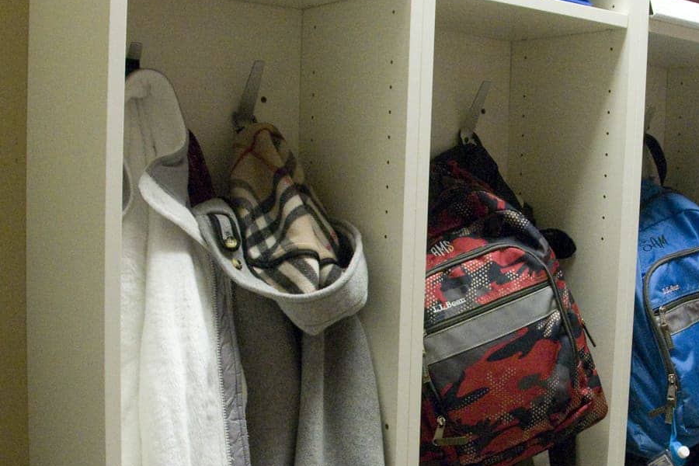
Prompt: Report the depth value at the blue backpack at [686, 335]. No need to be exact.
Response: 2.1 m or so.

